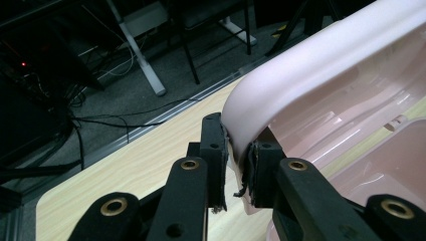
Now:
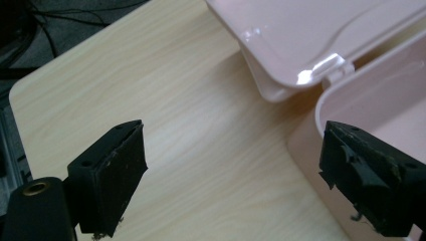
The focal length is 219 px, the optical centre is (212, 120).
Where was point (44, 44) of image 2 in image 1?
[75, 144]
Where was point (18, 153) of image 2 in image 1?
out of view
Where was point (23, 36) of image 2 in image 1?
[59, 138]
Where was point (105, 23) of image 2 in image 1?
[128, 125]
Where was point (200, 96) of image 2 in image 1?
hidden
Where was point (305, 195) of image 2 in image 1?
out of view
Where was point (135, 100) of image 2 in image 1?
hidden
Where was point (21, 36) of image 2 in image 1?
[58, 138]
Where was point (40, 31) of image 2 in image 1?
[74, 133]
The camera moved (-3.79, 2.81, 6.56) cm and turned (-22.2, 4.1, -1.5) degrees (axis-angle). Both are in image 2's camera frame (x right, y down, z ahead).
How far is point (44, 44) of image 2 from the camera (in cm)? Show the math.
In image 1: (75, 144)
Lens distortion: small
Corrected for the turn = (75, 144) rotated by (22.2, -4.1, 1.5) degrees = (47, 52)
Shift in y = 52 - 44 = 8 px, too small to triangulate
Depth ≈ 117.7 cm
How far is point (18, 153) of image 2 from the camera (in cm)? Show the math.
In image 1: out of view, so can't triangulate
Depth ≈ 103.7 cm
